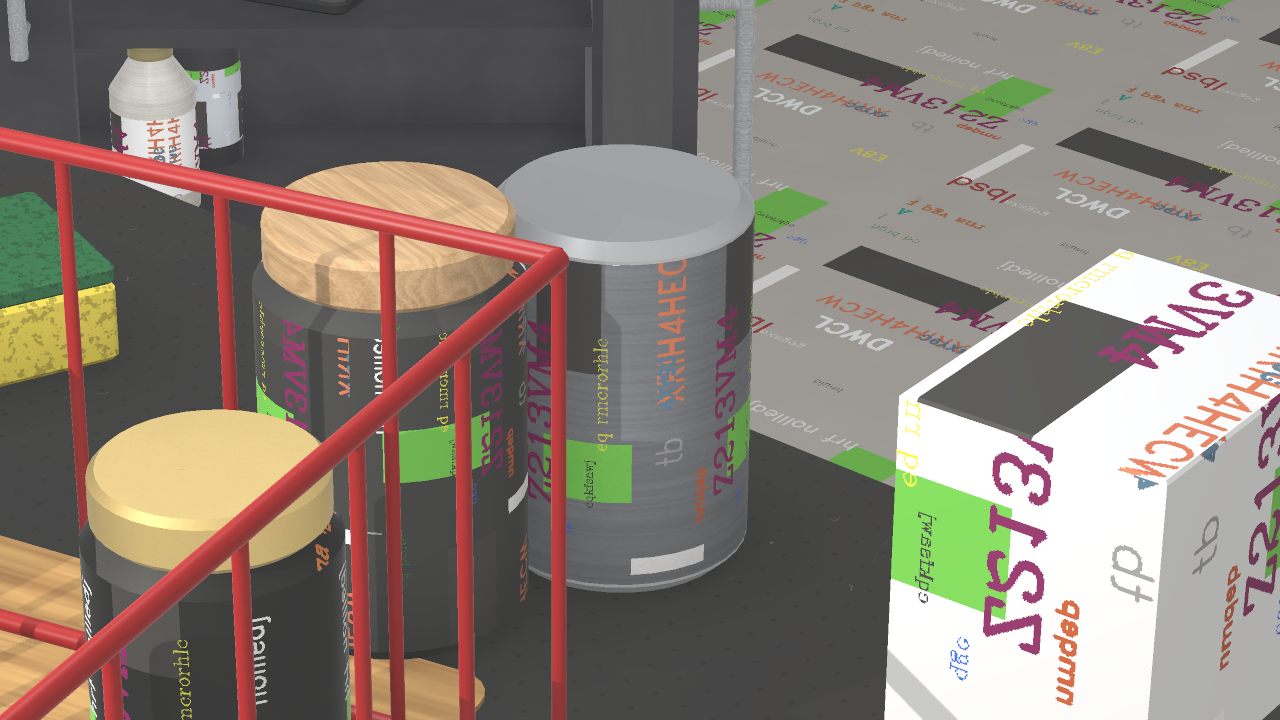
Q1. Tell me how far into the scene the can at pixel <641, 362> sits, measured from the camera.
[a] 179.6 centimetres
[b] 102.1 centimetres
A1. b

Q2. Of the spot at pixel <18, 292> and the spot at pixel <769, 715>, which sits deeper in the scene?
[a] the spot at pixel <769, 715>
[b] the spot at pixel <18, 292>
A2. b

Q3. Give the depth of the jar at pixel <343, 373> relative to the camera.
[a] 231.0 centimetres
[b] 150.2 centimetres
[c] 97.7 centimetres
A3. c

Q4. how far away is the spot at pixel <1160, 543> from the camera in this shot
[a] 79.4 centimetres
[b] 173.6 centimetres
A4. a

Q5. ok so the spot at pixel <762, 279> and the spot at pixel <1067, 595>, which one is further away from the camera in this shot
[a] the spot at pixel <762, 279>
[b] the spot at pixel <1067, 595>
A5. a

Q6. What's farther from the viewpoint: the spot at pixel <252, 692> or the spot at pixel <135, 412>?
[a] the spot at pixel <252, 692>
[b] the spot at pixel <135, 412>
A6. b

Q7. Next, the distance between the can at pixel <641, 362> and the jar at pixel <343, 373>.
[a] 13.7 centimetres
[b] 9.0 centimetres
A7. b

